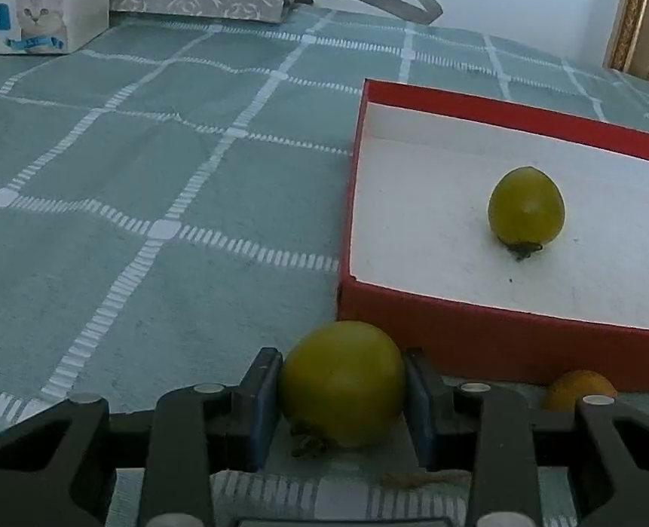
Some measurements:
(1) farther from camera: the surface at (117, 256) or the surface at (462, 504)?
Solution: The surface at (117, 256) is further.
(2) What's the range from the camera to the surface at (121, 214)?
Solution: About 9.3 inches from the camera.
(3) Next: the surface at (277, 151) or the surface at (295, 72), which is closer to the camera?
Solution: Looks like the surface at (277, 151).
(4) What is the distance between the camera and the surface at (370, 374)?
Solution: Its depth is about 5.2 inches.
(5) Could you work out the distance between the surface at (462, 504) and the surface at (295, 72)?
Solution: Approximately 13.6 inches.
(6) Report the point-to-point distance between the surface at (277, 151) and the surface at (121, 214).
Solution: Roughly 3.9 inches.
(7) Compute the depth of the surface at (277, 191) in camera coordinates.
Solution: Maybe 10.6 inches.
